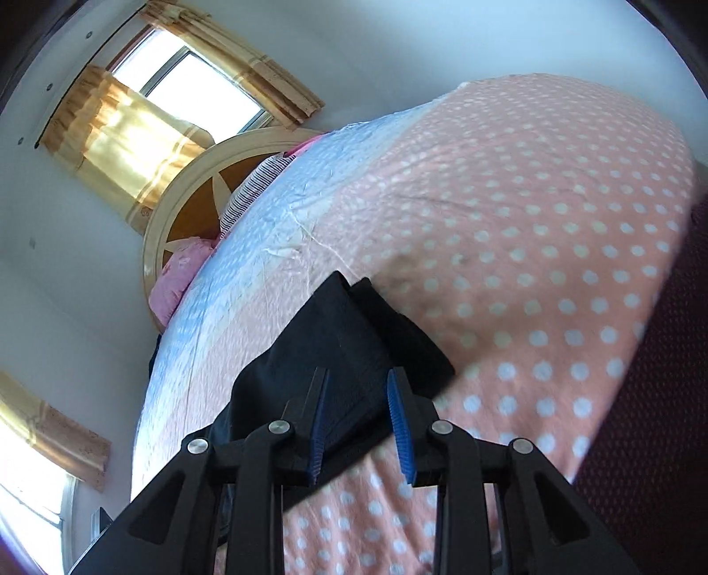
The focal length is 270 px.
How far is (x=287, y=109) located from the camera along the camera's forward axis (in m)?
1.408

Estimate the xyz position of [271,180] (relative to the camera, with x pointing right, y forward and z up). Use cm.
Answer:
(-47.1, 132.0, 67.1)

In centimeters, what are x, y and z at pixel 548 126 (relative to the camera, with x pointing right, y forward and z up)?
(17.9, 16.6, 16.7)

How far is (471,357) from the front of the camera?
5.14 inches

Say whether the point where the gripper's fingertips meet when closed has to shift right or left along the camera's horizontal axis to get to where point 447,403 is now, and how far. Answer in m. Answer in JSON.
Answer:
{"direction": "right", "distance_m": 0.045}

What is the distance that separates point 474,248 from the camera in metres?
0.165

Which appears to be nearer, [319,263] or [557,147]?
[557,147]

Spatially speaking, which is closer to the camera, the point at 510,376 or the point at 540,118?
the point at 510,376

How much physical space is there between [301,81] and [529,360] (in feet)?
6.683

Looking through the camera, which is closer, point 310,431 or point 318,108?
point 310,431

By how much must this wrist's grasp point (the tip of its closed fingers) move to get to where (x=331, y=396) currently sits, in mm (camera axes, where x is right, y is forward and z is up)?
(-17, 27, -19)

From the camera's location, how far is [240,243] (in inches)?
33.71

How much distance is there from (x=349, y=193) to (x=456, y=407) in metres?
0.350

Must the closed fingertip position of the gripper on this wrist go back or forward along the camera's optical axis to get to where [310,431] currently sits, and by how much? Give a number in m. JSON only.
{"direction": "back", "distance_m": 0.055}

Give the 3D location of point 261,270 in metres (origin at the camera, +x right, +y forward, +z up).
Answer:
(-0.186, 0.501, 0.065)

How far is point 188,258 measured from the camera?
133.9 centimetres

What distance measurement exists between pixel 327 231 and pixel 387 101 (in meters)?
1.844

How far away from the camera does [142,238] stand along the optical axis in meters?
1.488

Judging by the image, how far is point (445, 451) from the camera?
0.064m

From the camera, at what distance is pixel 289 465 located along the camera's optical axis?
6.3cm

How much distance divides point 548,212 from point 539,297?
0.212 feet

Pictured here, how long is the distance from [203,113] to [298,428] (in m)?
2.159

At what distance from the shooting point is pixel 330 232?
1.162 ft

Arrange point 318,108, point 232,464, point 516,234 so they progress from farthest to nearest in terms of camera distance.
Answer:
point 318,108, point 516,234, point 232,464

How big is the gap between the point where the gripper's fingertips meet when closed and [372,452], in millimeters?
51

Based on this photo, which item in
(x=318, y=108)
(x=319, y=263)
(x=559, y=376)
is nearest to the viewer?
(x=559, y=376)

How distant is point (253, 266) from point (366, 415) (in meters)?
0.500
